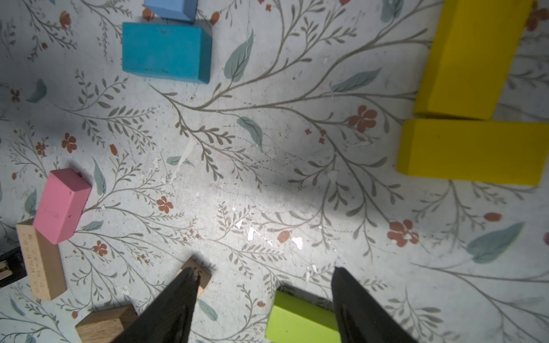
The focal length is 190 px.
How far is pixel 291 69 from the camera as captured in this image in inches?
5.02

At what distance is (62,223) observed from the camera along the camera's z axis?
17.0cm

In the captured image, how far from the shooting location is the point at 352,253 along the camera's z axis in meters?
0.138

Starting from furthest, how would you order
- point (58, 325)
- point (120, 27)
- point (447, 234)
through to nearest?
point (58, 325)
point (120, 27)
point (447, 234)

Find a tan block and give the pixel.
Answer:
(202, 277)

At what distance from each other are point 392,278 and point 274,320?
3.50 inches

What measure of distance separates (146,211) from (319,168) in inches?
5.91

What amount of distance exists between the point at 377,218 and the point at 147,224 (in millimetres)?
186

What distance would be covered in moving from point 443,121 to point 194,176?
0.164 metres

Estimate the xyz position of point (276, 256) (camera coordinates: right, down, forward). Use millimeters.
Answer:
(8, 64, 150)

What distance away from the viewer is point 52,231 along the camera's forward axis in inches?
6.82

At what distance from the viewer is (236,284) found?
16.2cm

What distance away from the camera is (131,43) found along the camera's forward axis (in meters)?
0.131

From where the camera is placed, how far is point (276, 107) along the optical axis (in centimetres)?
13.3

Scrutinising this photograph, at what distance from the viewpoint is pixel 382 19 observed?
11.3 centimetres

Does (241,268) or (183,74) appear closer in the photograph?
(183,74)

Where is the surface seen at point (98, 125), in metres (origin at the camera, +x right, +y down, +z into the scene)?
(-0.144, -0.034, 0.165)
